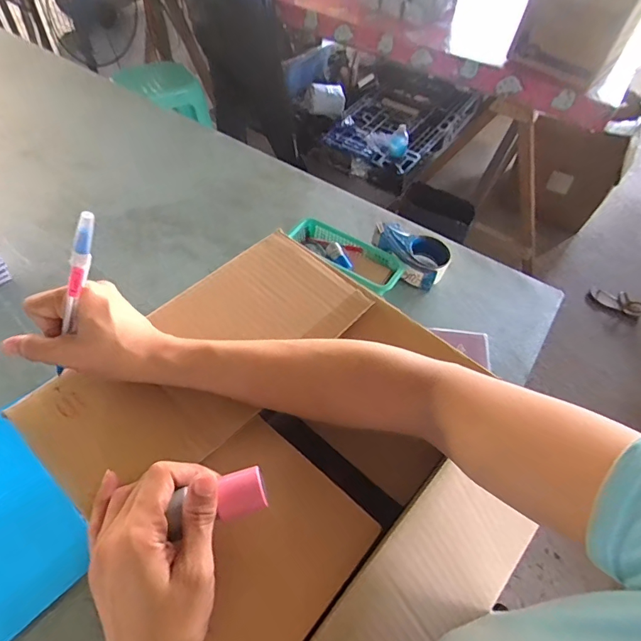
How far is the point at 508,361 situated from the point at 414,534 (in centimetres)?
53.4

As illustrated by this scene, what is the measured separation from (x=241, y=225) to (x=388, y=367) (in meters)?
0.713

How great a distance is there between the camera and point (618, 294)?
7.572 ft

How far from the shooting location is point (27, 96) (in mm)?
1243

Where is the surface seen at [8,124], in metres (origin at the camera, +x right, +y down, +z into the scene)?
(-0.831, -0.522, 1.161)

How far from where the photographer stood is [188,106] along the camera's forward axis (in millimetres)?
2027

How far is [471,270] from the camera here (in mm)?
886

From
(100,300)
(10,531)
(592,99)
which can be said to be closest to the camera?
(100,300)

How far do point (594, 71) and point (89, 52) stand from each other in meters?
2.300

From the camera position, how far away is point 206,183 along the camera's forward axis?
1016 millimetres

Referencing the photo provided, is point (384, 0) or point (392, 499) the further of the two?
point (384, 0)

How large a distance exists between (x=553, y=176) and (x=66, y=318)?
2.441 meters

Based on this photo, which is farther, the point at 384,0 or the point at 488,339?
the point at 384,0

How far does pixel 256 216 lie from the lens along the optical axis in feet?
3.223

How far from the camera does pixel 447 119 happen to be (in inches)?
93.64

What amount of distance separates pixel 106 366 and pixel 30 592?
0.406m

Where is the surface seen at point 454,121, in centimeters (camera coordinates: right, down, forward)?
(73.2, -108.5, 237.6)

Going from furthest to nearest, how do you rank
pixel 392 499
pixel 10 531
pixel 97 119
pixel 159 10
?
1. pixel 159 10
2. pixel 97 119
3. pixel 10 531
4. pixel 392 499

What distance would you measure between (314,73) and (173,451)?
8.677 feet

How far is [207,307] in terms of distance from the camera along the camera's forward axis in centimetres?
41.6

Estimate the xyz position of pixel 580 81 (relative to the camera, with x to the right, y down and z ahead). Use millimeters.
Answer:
(788, -723, 1318)

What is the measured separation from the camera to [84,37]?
222.1 centimetres

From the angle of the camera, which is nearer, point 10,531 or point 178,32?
point 10,531
